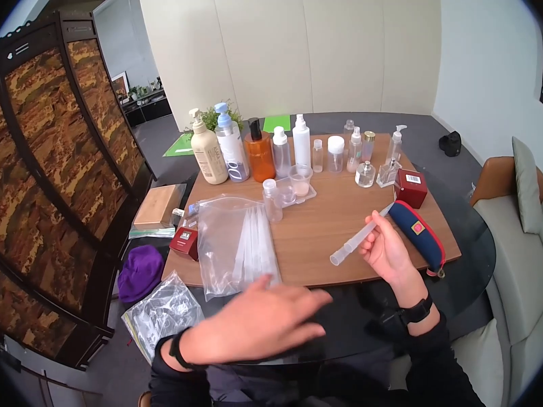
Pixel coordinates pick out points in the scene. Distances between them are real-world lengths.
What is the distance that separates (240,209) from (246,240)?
11.6 cm

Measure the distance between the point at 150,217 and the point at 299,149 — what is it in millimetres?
467

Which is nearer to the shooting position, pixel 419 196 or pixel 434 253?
pixel 434 253

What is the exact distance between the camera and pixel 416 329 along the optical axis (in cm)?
24.8

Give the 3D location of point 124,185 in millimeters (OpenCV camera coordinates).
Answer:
(-1087, -120, 1258)

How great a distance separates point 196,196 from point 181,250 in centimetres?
22.5

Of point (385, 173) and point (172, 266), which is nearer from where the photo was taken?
point (172, 266)

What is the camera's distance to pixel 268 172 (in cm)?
60.1

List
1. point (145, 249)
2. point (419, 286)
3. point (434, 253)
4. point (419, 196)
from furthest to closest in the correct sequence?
1. point (145, 249)
2. point (419, 196)
3. point (434, 253)
4. point (419, 286)

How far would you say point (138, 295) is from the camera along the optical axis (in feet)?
1.329

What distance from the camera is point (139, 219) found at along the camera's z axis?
528mm

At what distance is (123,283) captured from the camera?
0.404 metres

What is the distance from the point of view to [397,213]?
1.392 ft

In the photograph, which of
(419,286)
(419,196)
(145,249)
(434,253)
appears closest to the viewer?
(419,286)

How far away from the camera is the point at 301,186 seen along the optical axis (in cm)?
55.0

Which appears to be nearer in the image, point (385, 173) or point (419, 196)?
point (419, 196)

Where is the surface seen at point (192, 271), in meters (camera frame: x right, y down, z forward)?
(-0.187, 0.163, 0.451)

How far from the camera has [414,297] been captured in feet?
0.858

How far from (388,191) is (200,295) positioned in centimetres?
55.1

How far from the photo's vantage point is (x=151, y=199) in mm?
577

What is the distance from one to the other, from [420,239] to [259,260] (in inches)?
14.08

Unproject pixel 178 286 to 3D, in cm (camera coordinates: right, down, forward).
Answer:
(-20.8, 18.9, 40.8)

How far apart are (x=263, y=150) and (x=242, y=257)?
29.0 centimetres
